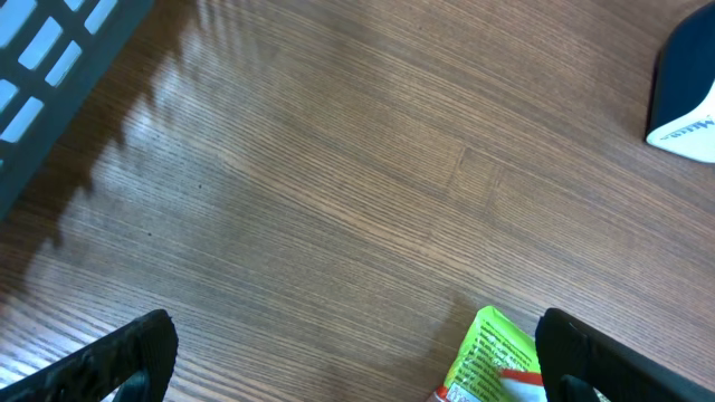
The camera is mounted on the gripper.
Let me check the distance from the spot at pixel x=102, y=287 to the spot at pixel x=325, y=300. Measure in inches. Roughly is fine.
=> 6
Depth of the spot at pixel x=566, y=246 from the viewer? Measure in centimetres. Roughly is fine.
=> 30
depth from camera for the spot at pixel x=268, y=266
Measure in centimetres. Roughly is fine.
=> 25
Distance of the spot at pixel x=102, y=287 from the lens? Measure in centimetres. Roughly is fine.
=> 23
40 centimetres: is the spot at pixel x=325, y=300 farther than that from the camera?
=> Nope.
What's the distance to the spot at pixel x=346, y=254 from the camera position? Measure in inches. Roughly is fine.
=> 10
